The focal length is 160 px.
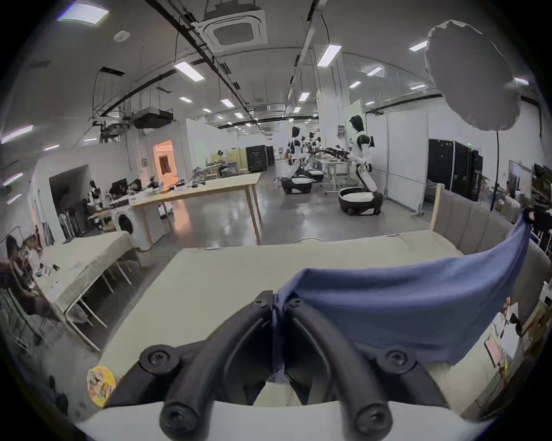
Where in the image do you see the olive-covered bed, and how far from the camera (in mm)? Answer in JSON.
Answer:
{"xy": [227, 280], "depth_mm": 772}

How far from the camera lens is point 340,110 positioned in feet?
14.652

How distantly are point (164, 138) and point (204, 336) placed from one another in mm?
7606

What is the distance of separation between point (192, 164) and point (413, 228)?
7.049 meters

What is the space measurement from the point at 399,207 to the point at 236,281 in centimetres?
307.1

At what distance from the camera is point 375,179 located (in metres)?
3.201

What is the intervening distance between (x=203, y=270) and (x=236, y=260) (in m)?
0.199

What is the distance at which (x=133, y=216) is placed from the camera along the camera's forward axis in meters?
1.686

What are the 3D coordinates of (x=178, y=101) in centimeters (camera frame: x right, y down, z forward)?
(-481.8, -590.5, 567.9)

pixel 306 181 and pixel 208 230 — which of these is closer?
pixel 208 230

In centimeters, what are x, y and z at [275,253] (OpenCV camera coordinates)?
(-0.4, 19.5, 96.1)

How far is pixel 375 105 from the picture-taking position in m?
6.658

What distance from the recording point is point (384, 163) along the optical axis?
108.76 inches

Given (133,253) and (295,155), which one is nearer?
(133,253)

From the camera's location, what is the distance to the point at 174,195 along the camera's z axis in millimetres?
1646

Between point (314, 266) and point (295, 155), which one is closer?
point (314, 266)

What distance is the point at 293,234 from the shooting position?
210.7 cm

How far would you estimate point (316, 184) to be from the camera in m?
4.484
